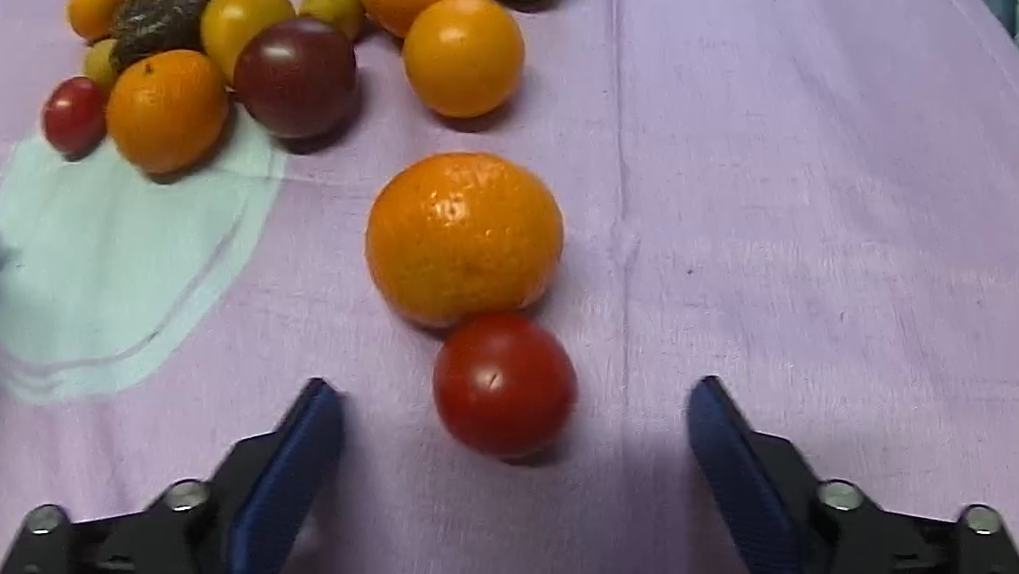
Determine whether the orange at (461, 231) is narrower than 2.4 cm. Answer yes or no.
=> No.
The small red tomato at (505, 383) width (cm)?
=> 2.8 cm.
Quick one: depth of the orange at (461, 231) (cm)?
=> 10.5 cm.
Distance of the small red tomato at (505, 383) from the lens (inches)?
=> 3.9 in.
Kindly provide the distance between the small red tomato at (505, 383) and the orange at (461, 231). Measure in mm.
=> 30 mm.
